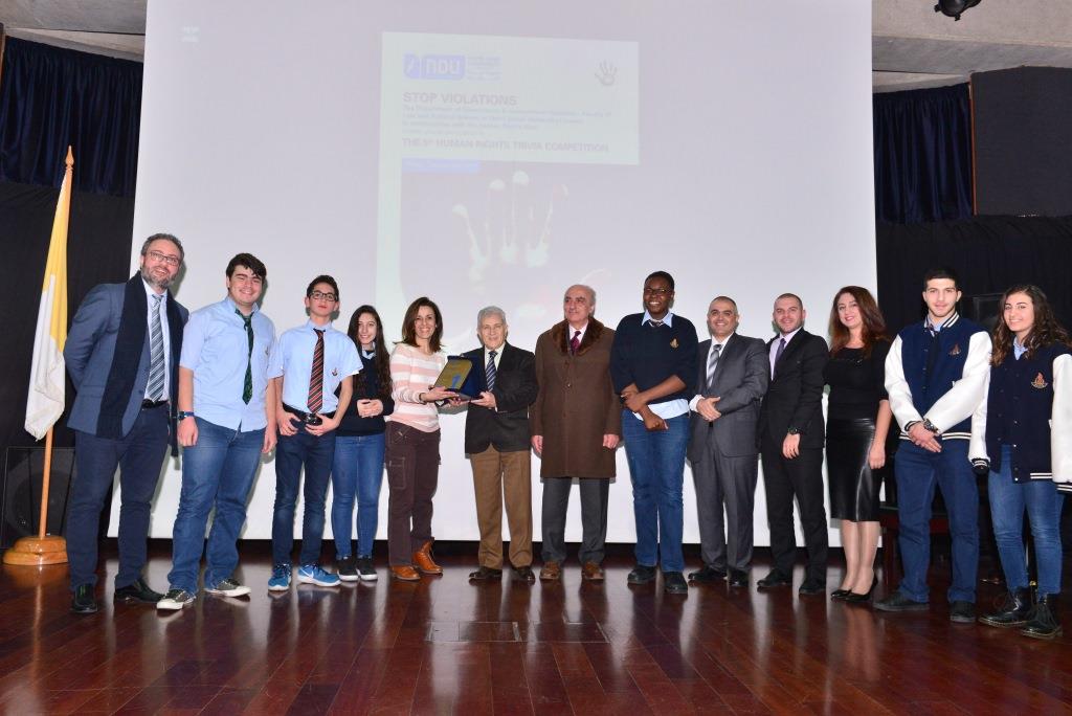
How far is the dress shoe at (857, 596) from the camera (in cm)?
455.6
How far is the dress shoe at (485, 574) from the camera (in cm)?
511.8
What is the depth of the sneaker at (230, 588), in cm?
451.4
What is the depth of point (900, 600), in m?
4.29
